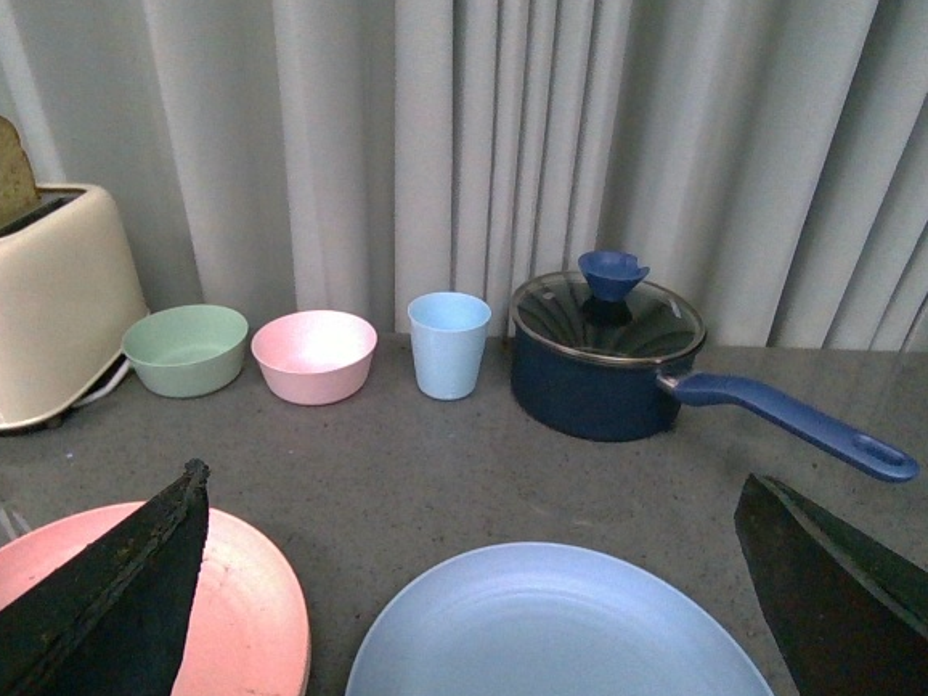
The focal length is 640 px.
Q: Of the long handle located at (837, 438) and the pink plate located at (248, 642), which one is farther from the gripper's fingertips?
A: long handle
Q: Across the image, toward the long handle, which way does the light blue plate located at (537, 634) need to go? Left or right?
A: right
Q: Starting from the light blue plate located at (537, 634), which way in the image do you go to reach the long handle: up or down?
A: up
